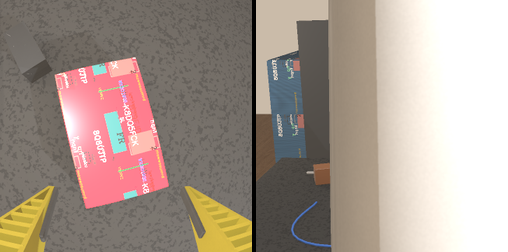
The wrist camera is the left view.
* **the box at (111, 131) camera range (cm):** 15.8
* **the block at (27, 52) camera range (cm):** 17.1
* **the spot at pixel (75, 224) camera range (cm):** 19.6
